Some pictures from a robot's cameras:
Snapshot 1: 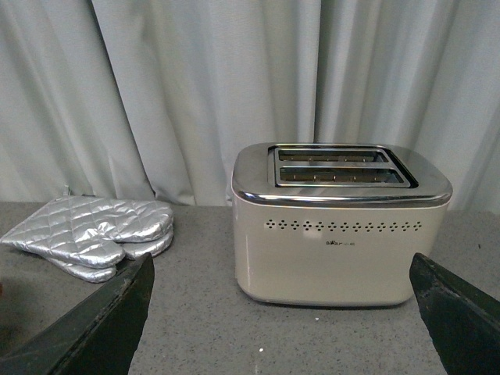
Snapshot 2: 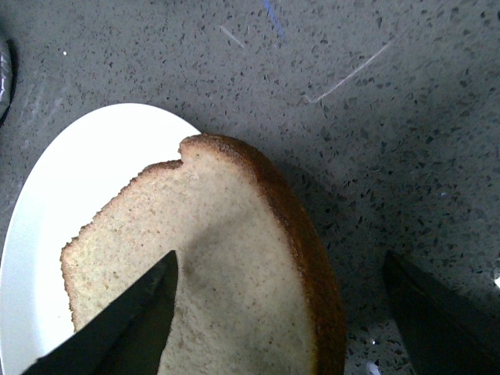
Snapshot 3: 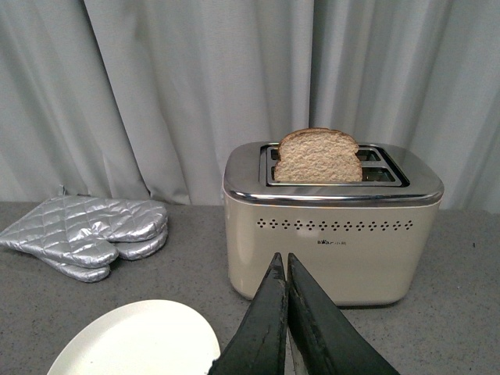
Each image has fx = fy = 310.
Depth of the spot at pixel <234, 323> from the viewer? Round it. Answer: 40 cm.
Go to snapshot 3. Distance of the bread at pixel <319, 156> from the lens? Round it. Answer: 35 cm.
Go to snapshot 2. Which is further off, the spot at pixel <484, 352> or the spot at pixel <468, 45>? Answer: The spot at pixel <468, 45>.
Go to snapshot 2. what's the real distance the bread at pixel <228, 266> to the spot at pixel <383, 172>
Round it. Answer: 6 cm.
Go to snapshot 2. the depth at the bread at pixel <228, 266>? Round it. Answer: 9 cm.
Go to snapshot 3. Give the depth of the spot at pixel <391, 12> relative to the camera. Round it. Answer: 47 cm.
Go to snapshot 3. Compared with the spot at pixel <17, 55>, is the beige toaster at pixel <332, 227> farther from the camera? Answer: No.
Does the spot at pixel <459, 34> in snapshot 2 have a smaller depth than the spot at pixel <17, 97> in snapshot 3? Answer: Yes.
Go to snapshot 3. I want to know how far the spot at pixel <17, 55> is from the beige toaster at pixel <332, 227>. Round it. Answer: 57 cm.
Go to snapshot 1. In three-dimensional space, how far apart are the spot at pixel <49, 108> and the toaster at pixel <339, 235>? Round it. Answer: 55 cm.
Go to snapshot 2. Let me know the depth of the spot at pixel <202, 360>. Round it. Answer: 10 cm.
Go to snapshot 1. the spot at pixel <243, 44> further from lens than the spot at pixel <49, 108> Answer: No.
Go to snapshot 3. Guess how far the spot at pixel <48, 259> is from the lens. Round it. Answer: 48 cm.
